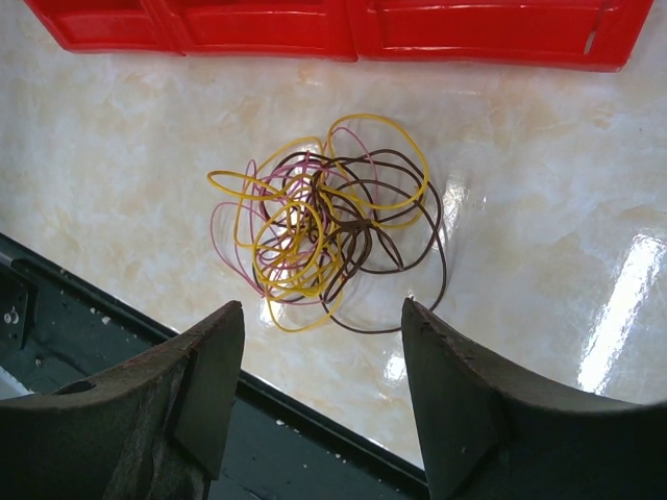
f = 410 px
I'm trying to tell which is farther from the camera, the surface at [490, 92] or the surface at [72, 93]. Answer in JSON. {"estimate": "surface at [72, 93]"}
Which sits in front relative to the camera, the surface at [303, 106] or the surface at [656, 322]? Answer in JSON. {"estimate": "surface at [656, 322]"}
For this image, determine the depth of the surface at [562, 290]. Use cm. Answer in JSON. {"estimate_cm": 21}
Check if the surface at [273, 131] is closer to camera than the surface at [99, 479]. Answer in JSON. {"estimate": false}
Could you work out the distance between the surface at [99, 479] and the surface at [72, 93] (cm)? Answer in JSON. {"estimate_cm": 39}
